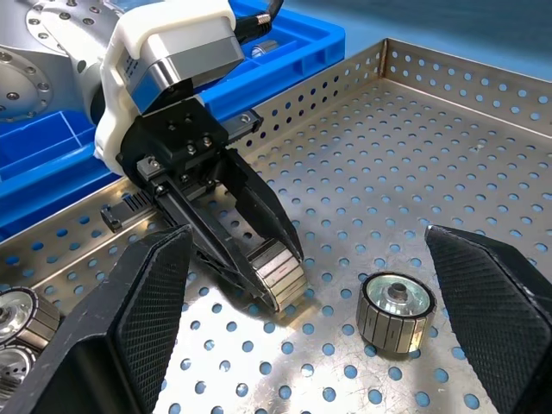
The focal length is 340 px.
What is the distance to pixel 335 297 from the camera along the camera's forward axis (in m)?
0.189

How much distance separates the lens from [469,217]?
8.48 inches

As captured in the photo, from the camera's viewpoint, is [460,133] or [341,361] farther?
[460,133]

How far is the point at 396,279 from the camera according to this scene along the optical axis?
0.170 m

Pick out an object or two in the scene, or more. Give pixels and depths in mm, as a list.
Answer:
- loose roller [395,312]: 151 mm

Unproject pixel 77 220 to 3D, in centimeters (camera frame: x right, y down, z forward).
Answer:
(-12.4, 1.0, 21.7)

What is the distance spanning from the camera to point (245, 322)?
0.607 ft

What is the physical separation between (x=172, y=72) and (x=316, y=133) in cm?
19.3

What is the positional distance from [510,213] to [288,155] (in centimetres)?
16.0

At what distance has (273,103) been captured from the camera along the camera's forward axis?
0.905 feet

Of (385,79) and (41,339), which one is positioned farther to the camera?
(385,79)

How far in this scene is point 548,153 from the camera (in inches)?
9.69

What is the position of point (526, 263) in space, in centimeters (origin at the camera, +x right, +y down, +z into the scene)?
(5.6, 1.3, 7.3)

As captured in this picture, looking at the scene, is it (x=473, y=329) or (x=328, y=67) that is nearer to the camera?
(x=473, y=329)

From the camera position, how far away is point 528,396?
6.2cm

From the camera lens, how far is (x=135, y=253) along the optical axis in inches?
3.01

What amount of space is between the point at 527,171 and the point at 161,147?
24.4 cm

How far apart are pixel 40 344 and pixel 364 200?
20.8cm
